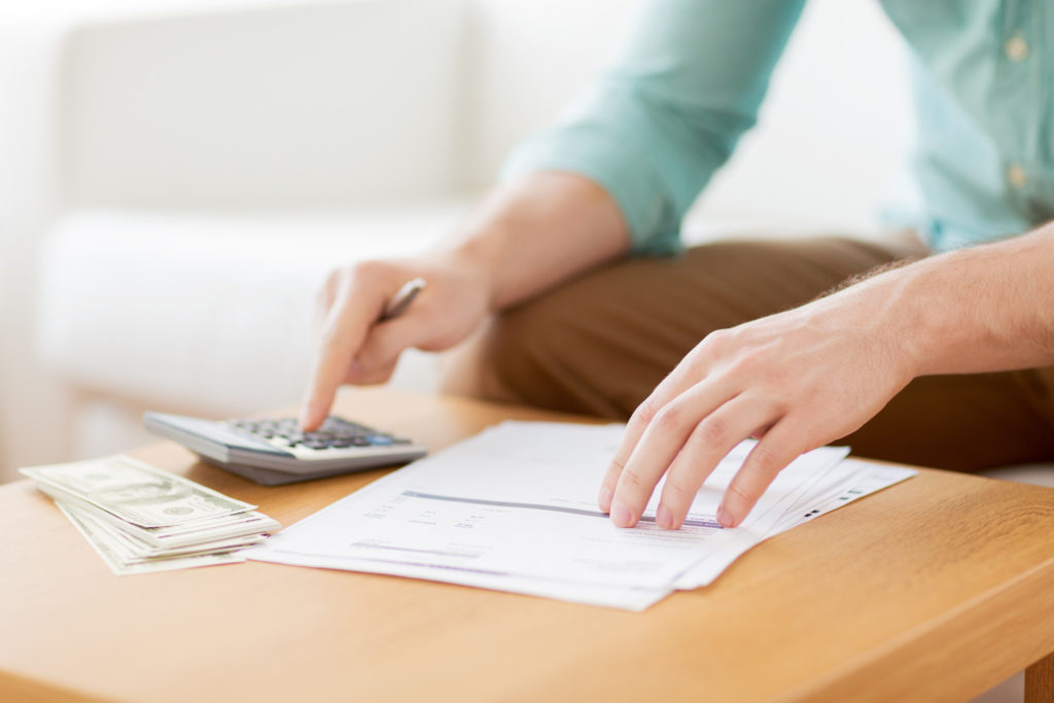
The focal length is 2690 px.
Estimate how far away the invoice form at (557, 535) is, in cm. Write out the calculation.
Edges: (248, 559), (846, 451)
Real span ≈ 31.8 cm
Span in the image = √((846 - 248)² + (559 - 451)²) = 608 px
Distance = focal length · real span / span in the image = 2690 · 31.8 / 608 = 140.7 cm
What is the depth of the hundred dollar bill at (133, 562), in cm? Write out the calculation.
Edges: (54, 503), (255, 543)
Real span ≈ 10.5 cm
Span in the image = √((255 - 54)² + (543 - 503)²) = 205 px
Distance = focal length · real span / span in the image = 2690 · 10.5 / 205 = 137.8 cm
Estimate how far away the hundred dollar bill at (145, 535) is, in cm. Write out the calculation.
Edges: (51, 498), (280, 524)
Real span ≈ 12.0 cm
Span in the image = √((280 - 51)² + (524 - 498)²) = 230 px
Distance = focal length · real span / span in the image = 2690 · 12.0 / 230 = 140.3 cm
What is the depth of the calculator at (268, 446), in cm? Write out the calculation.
Edges: (169, 440), (422, 446)
Real span ≈ 14.5 cm
Span in the image = √((422 - 169)² + (446 - 440)²) = 253 px
Distance = focal length · real span / span in the image = 2690 · 14.5 / 253 = 154.2 cm
